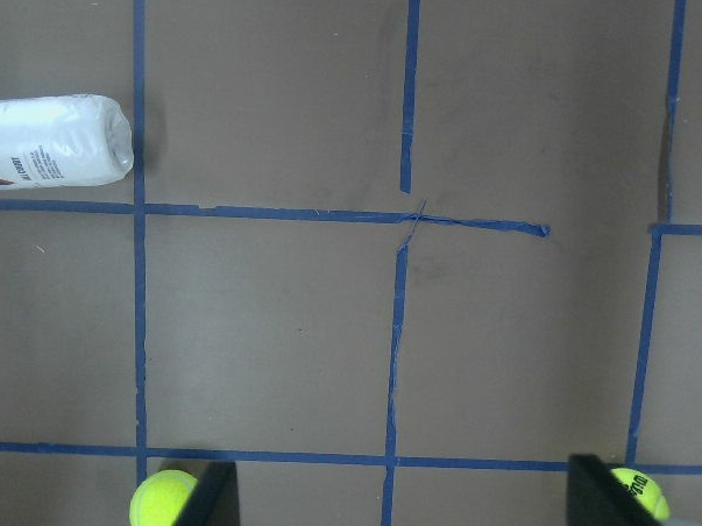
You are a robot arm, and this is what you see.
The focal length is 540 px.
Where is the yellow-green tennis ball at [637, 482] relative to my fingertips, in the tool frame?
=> 0.245 meters right, then 0.170 meters down, then 0.328 meters forward
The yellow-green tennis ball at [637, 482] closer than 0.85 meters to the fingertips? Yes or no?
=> Yes
